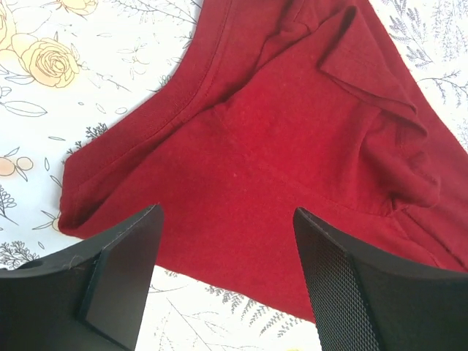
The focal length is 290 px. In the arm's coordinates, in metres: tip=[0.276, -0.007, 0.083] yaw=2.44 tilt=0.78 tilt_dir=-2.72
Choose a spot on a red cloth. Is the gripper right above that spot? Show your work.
Red cloth: pixel (291, 106)
Spot straight below the gripper: (193, 189)
Offset right in the image ≈ 0.076 m
Offset up in the image ≈ 0.059 m
Image right, in the arm's axes = (cos(yaw), sin(yaw)) = (cos(2.44), sin(2.44)) = (-0.764, 0.645)
Image up, in the arm's axes = (-sin(yaw), cos(yaw)) = (-0.645, -0.764)
Move = offset right × image right + offset up × image up = 0.076 × (-0.764, 0.645) + 0.059 × (-0.645, -0.764) = (-0.096, 0.004) m
New position = tip + move = (0.276, -0.007) + (-0.096, 0.004) = (0.180, -0.003) m
Length of the move = √((-0.096)² + 0.004²) = 0.096 m
Lined up (within 0.02 m)? 0.096 ≥ 0.02, so no
